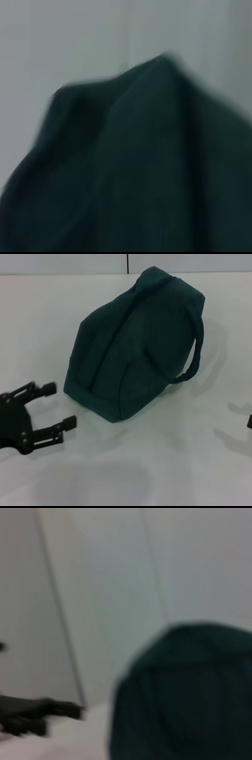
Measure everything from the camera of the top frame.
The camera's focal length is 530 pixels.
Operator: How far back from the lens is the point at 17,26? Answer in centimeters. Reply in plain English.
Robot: Its depth is about 58.7 centimetres.
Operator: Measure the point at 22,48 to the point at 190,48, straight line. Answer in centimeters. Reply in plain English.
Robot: Around 38.7 centimetres, point to point.
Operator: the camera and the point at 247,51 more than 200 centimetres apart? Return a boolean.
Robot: false
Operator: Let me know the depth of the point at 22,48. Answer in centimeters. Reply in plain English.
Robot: 59.9 centimetres, roughly.
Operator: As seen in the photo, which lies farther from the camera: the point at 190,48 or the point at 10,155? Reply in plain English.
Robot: My answer is the point at 190,48.
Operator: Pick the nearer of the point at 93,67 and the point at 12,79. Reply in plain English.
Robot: The point at 12,79 is closest.
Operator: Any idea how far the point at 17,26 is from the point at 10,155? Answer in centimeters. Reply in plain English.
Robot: Estimated: 14.6 centimetres.
